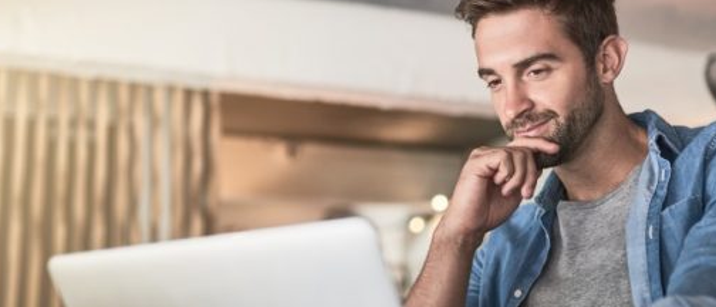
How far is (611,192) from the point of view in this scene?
1.69m

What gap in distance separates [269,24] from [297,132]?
109 inches

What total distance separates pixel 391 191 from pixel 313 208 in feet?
2.09

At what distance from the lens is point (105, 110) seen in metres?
4.62

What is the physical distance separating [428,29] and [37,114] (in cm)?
190

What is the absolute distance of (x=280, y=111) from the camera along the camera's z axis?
268 inches

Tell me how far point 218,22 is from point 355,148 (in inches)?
140

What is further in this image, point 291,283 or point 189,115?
point 189,115

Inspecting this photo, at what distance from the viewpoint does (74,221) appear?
4.53m

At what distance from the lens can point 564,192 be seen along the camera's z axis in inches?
70.1

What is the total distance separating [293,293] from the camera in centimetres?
92

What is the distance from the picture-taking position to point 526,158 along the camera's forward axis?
5.18 ft

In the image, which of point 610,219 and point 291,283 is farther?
point 610,219

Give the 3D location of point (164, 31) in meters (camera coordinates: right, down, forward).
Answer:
(-0.86, -0.54, 4.65)

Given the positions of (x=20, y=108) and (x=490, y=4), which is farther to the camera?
(x=20, y=108)

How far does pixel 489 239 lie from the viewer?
5.96ft

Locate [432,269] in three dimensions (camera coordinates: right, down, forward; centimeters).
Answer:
(11, 17, 156)

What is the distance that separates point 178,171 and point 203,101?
0.35 metres

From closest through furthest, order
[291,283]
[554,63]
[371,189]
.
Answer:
[291,283]
[554,63]
[371,189]

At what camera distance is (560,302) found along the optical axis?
1611 mm

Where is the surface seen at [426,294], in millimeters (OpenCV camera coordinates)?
(102, 210, 1544)

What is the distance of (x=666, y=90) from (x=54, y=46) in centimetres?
318

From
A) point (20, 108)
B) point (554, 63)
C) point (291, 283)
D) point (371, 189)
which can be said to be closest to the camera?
point (291, 283)
